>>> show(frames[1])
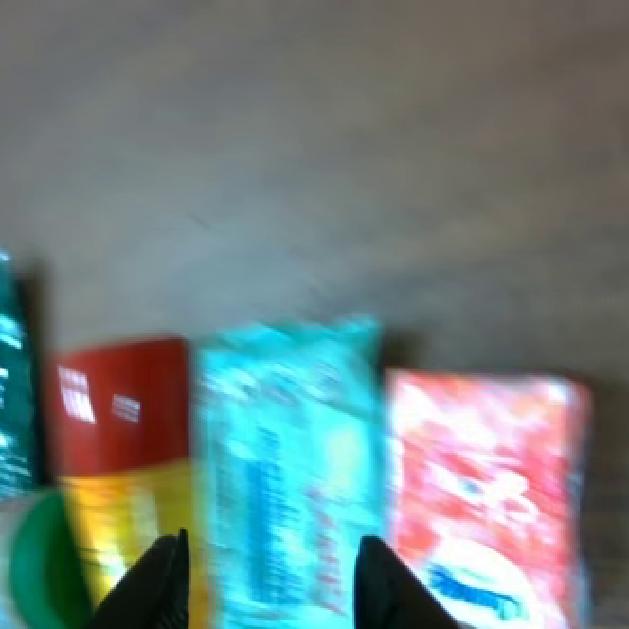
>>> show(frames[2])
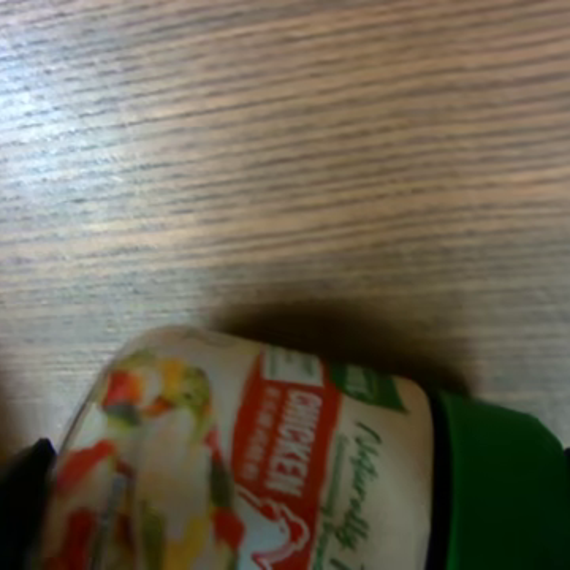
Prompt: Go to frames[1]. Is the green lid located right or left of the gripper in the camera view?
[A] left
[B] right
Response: [A] left

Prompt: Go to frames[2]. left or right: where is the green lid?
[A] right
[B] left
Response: [A] right

